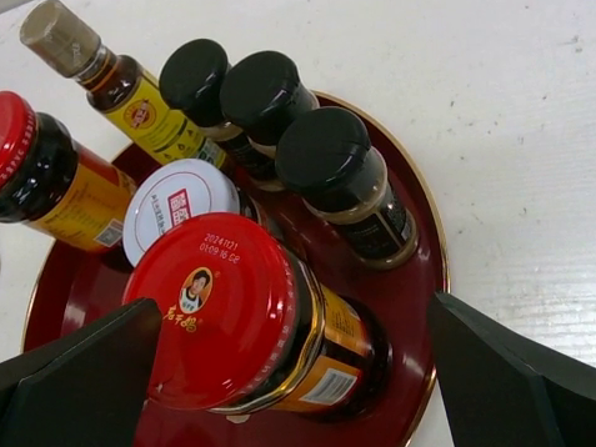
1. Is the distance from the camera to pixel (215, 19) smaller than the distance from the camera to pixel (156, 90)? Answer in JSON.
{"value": false}
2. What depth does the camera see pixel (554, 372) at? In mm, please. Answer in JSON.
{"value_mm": 82}
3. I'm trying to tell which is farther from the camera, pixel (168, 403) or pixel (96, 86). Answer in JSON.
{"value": "pixel (96, 86)"}
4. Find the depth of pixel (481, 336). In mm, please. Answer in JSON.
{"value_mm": 103}
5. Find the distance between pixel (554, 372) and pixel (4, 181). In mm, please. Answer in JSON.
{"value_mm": 259}
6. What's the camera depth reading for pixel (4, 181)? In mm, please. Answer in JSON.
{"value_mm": 249}
